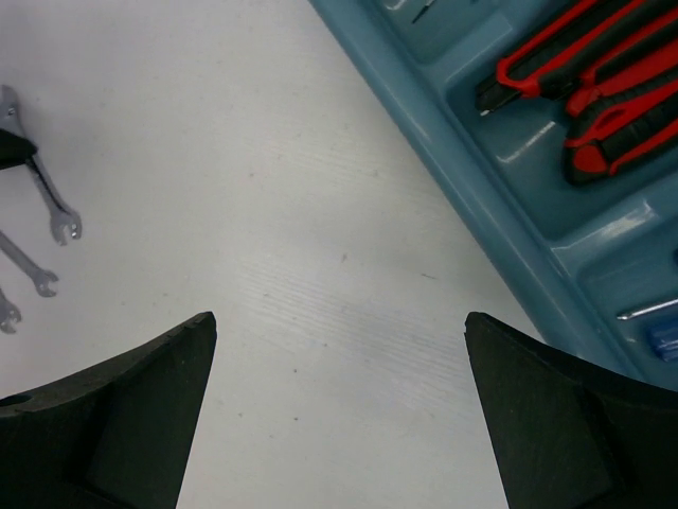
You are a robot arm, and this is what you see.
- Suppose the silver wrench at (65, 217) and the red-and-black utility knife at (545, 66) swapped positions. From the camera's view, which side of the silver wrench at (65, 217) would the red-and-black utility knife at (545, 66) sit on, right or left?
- Left
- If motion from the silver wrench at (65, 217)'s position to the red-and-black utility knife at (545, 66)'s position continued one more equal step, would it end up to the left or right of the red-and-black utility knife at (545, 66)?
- Right
